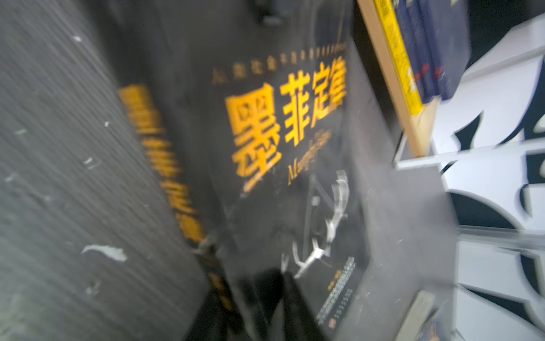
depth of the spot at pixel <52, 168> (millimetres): 76
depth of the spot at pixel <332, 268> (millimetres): 144
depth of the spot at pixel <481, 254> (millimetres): 528
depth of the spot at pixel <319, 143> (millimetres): 129
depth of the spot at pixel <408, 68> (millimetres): 214
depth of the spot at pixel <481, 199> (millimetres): 507
